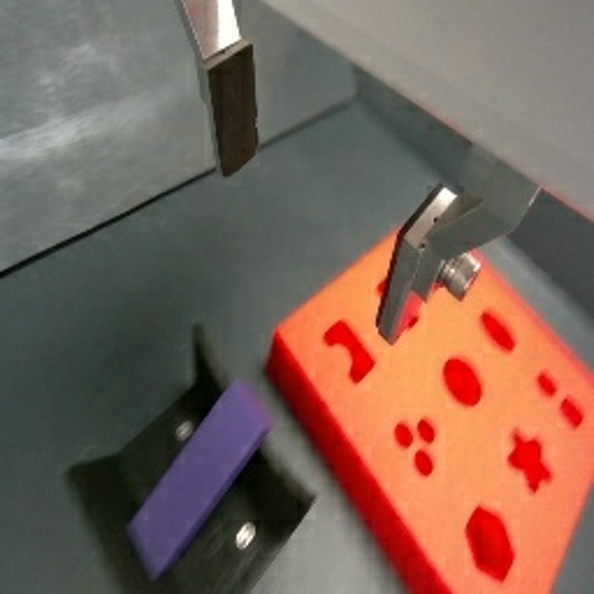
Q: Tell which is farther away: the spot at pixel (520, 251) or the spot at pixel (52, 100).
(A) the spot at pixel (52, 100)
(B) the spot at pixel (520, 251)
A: B
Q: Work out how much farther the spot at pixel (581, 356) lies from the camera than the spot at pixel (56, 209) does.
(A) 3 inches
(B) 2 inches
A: A
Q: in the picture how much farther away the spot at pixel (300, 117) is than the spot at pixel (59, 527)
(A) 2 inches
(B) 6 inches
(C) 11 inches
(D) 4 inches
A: C
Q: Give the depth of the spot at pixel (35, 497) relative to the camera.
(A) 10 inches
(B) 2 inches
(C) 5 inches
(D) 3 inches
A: A
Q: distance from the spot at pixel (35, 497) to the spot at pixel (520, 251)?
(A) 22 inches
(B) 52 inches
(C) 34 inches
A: A
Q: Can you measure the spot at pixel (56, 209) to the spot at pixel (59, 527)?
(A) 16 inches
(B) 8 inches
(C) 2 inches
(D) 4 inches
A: B
